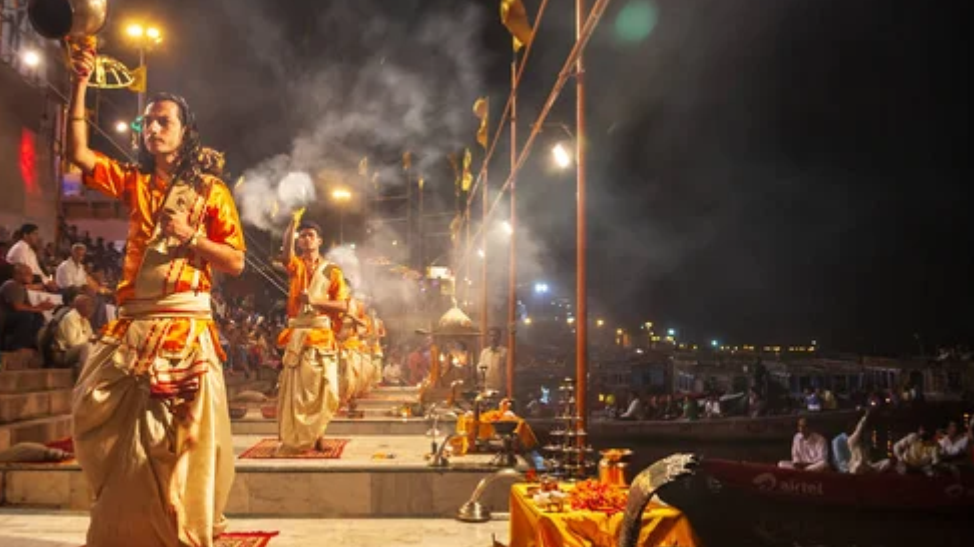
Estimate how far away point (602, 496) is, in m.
4.504
